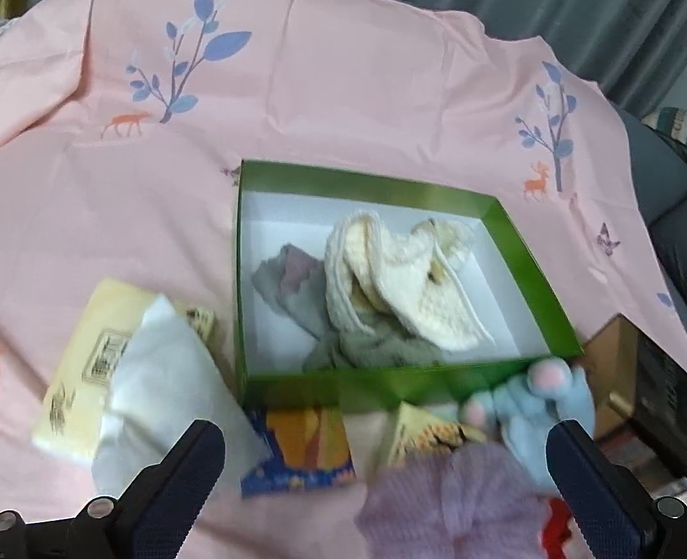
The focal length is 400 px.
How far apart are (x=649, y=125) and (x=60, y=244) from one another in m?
1.298

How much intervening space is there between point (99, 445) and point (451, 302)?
0.229 meters

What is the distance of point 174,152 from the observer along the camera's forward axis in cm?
40.2

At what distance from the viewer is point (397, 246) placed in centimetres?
24.8

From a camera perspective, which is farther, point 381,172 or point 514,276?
point 381,172

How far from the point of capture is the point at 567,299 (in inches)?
17.54

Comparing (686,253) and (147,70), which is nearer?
(147,70)

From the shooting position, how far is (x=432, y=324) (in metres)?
0.259

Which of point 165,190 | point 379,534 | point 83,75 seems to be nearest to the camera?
point 379,534

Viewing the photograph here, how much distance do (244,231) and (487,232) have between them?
0.257 meters

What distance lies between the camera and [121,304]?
0.226 meters

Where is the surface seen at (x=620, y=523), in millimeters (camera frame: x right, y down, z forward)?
(55, 49, 55)

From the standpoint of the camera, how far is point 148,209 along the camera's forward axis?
0.346 metres

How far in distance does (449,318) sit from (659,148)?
971 millimetres

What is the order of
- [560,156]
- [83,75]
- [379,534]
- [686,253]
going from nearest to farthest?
[379,534]
[83,75]
[560,156]
[686,253]

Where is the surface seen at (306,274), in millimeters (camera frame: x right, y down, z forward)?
(-29, -4, 308)

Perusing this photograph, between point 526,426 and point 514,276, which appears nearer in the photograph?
point 526,426

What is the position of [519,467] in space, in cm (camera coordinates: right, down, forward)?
(10.8, 11.7, 21.0)

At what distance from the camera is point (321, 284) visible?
298mm

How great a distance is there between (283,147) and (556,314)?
0.368m

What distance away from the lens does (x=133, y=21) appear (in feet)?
1.299

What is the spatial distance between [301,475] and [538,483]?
0.158m

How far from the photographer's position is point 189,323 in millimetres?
234
